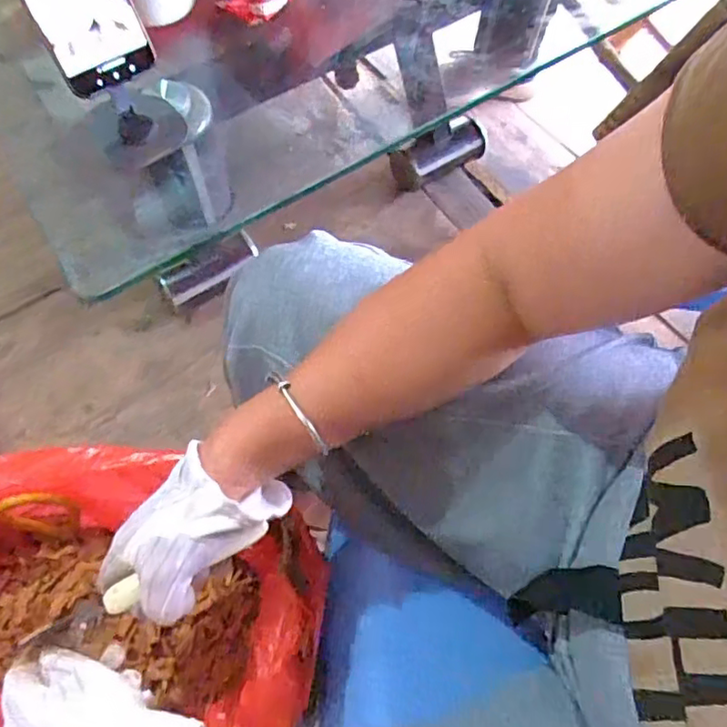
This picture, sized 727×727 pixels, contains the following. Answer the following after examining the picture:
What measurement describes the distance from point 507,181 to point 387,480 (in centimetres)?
82.6

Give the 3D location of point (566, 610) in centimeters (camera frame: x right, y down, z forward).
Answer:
(12.4, 15.0, 39.1)

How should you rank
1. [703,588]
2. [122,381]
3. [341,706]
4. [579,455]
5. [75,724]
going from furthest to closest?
[122,381], [341,706], [579,455], [75,724], [703,588]

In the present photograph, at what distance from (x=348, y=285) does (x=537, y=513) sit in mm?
216

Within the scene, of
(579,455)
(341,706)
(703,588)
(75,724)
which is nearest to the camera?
(703,588)

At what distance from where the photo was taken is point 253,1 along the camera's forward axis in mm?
561

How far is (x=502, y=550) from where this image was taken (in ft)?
1.53

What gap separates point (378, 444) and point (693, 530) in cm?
24.1

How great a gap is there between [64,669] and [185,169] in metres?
0.43

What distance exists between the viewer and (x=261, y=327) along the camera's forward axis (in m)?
0.45

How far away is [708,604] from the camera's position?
25.5 centimetres

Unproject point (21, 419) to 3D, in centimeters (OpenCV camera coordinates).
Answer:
(-52.3, 8.4, 90.4)

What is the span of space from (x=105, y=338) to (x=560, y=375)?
0.77 metres

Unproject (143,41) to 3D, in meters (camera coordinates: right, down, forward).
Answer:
(-0.179, -0.262, 0.456)

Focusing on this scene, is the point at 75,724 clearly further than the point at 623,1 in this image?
No

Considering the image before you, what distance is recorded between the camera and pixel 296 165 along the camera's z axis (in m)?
1.15

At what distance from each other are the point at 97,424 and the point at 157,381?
11.0cm

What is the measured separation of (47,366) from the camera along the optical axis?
93.9cm

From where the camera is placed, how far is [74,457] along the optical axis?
47.1cm

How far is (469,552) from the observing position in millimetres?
473

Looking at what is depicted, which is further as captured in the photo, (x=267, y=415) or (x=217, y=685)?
(x=217, y=685)

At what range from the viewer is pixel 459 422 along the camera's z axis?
0.45 metres

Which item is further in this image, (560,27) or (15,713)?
(560,27)
